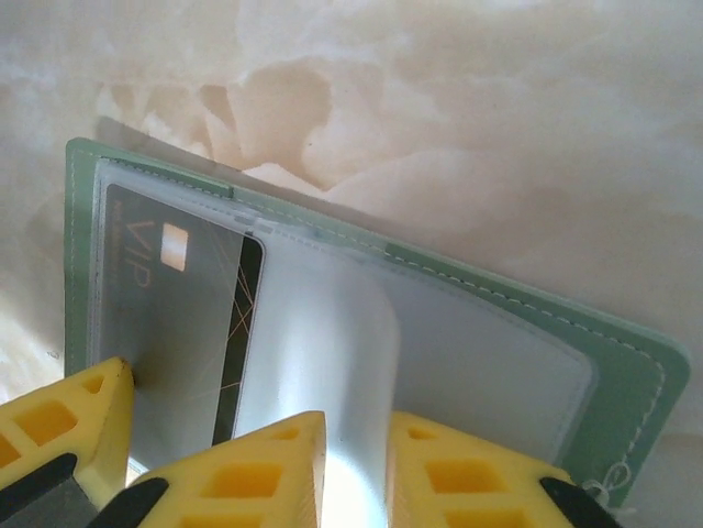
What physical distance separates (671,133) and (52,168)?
175mm

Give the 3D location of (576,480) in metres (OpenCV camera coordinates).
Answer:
(0.045, 0.042, 0.085)

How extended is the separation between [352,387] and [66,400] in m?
0.07

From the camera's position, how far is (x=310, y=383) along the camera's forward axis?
105mm

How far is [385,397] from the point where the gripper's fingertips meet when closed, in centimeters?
1.1

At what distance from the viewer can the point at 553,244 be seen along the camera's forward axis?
0.08 meters

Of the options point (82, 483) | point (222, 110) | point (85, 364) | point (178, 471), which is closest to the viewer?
point (178, 471)

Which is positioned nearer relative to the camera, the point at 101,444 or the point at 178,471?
the point at 178,471

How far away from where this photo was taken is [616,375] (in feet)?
0.26

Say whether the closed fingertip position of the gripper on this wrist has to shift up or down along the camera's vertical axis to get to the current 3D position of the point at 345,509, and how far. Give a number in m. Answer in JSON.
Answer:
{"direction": "down", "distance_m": 0.027}

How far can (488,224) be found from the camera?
0.09 metres

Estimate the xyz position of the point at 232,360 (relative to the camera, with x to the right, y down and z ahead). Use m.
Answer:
(-0.031, 0.024, 0.112)

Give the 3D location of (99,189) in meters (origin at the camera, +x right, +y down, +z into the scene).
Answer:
(-0.072, -0.022, 0.122)

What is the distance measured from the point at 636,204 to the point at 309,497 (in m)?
0.07

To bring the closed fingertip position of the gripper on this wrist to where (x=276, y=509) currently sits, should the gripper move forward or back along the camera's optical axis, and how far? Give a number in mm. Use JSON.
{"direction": "back", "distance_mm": 36}

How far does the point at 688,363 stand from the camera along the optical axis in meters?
0.07

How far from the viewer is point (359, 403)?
0.10m

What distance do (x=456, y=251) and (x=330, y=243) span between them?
1.10 inches

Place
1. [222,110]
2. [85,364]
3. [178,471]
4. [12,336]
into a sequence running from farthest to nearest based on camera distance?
[12,336] > [85,364] > [222,110] > [178,471]

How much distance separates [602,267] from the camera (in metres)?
0.08

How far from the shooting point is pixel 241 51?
0.350ft

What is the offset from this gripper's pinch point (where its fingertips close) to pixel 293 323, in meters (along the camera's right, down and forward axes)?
(-0.015, -0.022, 0.011)

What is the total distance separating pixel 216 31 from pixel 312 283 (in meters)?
0.07

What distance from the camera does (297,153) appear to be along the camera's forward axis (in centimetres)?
10.4

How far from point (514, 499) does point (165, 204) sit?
0.330 ft

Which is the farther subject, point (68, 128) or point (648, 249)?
point (68, 128)

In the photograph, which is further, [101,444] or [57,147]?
[57,147]
